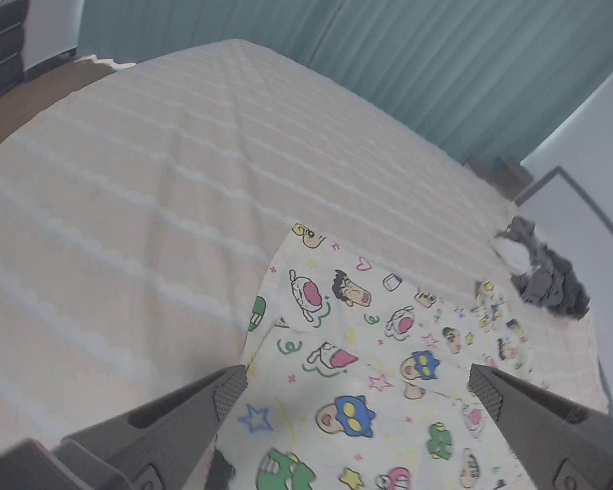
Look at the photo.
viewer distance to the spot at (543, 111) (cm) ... 99.3
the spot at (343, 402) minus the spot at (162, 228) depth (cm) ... -5.4
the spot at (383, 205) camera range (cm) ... 46.5
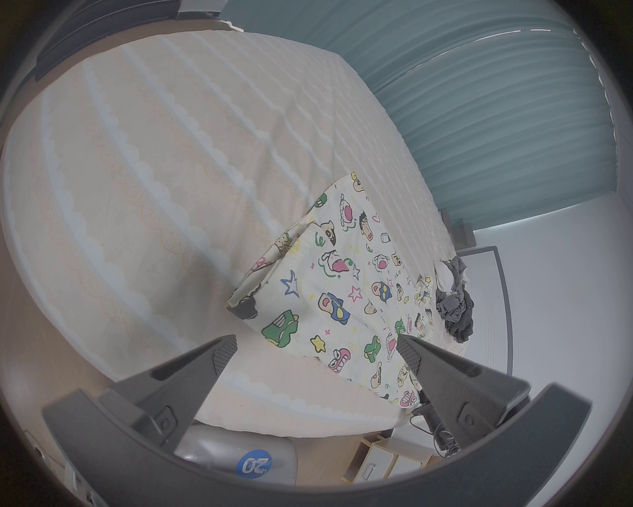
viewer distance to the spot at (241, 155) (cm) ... 18.0
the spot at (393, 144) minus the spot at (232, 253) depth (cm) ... 53.9
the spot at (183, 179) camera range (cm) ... 13.3
